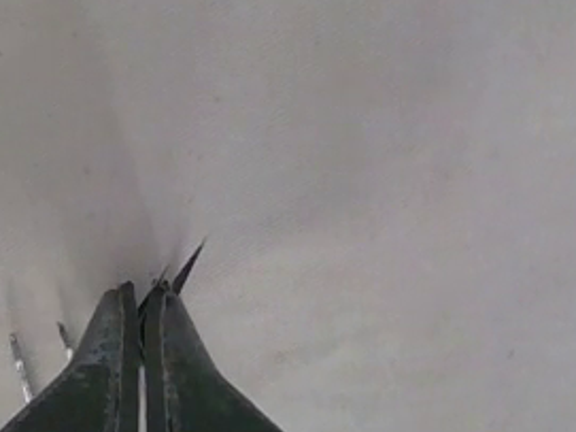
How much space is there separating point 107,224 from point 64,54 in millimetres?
29

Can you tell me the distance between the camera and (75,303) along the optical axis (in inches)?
5.83

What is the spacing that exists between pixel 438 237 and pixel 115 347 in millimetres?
69

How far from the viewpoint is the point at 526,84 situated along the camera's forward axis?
0.510ft

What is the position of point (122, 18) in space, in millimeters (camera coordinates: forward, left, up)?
(131, 24, 29)

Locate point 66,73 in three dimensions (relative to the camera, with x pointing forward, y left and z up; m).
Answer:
(0.132, 0.033, 0.021)

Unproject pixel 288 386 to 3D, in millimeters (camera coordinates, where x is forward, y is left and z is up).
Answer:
(168, 1, -31)

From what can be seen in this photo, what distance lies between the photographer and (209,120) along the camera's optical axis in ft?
0.464

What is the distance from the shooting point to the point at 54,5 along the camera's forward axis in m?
0.127

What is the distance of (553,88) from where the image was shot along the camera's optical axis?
0.157 m

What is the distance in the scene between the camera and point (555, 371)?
0.184 meters

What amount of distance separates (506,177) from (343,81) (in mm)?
36

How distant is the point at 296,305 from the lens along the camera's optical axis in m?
0.161

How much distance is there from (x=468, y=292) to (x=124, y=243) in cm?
6.4

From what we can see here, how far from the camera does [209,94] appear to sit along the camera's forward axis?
140 mm

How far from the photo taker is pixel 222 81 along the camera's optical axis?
14.0 cm

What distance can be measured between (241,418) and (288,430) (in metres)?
0.080

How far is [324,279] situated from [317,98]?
0.033 metres
